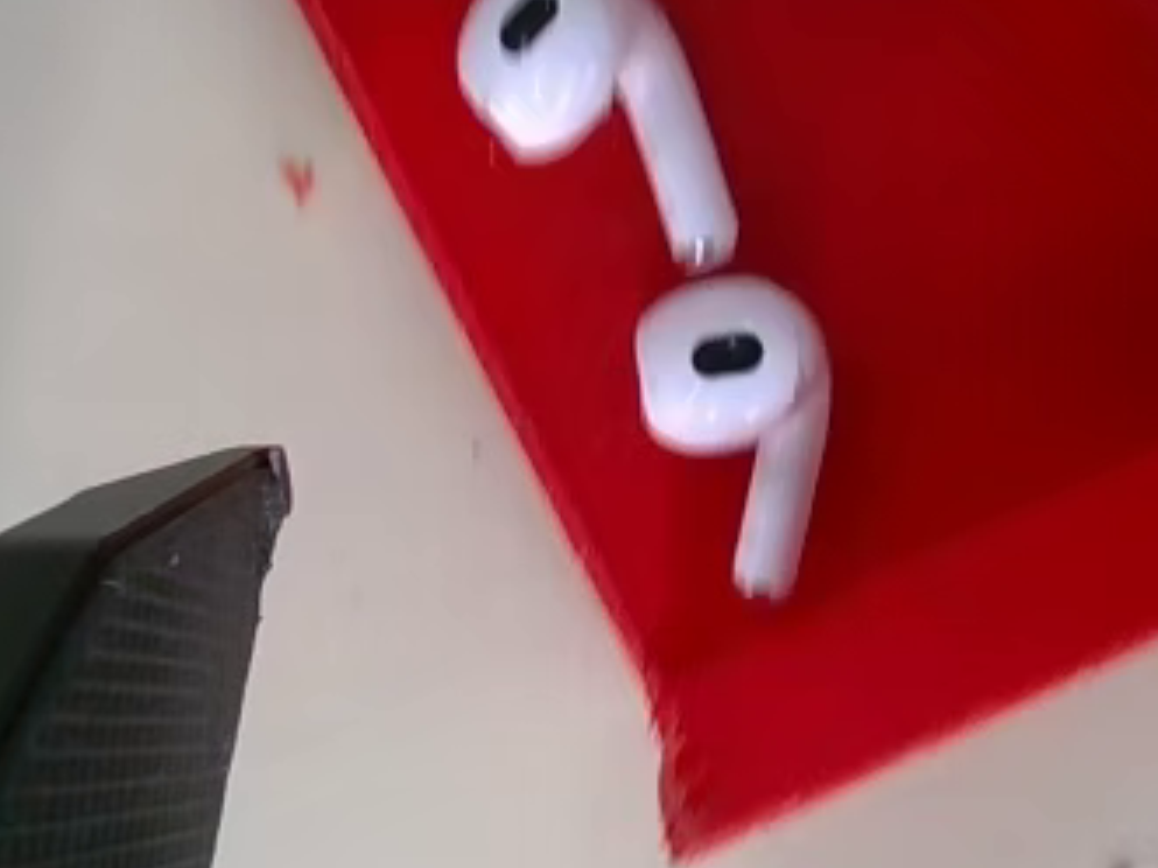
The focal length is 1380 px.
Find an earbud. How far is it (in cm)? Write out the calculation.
Pixel: (561, 40)
Edges: (473, 0), (718, 157)
Size in pixels = √((718 − 473)² + (157 − 0)²) = 291 px
Real size ≈ 2.8 cm
Distance from the camera = focal length × real size / size in pixels = 1380 × 2.8 / 291 = 13.3 cm
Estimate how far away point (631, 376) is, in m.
0.144
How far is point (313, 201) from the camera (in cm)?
13.5
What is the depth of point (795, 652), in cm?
14.5
